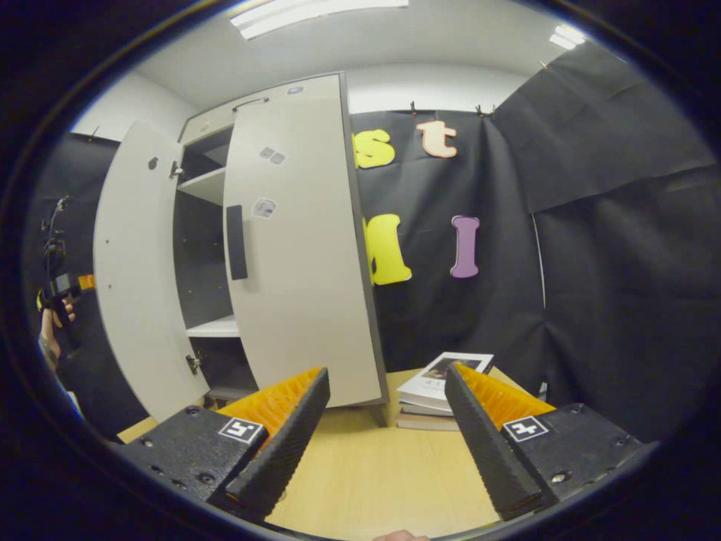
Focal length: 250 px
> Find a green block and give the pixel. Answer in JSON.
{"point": null}
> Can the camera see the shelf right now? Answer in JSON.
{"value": true}
